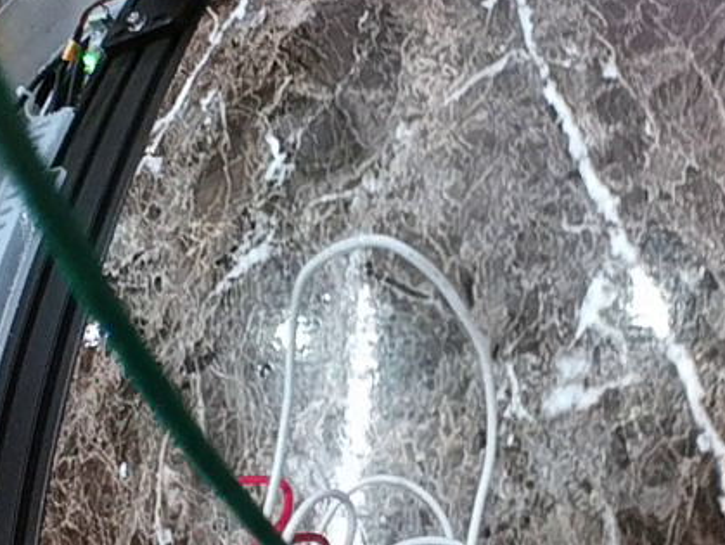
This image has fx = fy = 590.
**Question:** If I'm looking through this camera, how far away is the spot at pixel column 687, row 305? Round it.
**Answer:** Approximately 15 centimeters.

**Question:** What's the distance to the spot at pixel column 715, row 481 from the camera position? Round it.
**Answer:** Approximately 13 centimeters.

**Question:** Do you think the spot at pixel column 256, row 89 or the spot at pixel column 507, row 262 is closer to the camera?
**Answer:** The spot at pixel column 507, row 262.

